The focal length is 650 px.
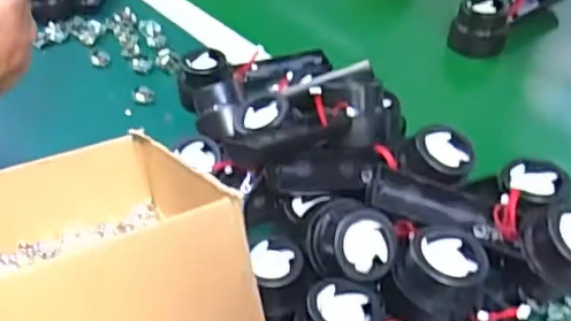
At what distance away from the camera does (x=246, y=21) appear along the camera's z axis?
7.296 feet

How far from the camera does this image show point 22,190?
0.408 m

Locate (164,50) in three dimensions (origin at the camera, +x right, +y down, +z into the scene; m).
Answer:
(-0.138, -0.126, 0.721)

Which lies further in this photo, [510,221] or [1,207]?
[510,221]

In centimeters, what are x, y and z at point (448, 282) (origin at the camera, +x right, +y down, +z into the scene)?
(10.0, 7.7, 44.0)

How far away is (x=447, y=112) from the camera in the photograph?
6.138ft

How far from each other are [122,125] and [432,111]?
53.38 inches

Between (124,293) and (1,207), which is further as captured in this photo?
(1,207)

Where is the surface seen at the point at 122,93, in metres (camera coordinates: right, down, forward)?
(-0.177, -0.073, 0.685)

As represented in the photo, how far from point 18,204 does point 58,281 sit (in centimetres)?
21.5

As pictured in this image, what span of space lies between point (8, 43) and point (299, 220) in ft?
0.870

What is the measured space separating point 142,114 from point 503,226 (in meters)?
0.362

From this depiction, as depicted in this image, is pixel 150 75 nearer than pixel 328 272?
No

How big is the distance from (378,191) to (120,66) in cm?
37.2

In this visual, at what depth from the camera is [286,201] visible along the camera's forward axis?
518 mm

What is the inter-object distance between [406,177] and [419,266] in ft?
0.237

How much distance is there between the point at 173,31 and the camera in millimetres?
769

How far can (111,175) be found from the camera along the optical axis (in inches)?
16.47

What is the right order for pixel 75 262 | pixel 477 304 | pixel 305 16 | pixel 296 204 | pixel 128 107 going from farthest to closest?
pixel 305 16 → pixel 128 107 → pixel 296 204 → pixel 477 304 → pixel 75 262

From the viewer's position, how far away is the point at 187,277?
0.240 m

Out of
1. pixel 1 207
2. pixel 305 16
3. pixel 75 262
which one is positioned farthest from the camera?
pixel 305 16

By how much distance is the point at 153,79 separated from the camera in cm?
70.7

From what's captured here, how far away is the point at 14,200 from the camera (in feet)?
1.330
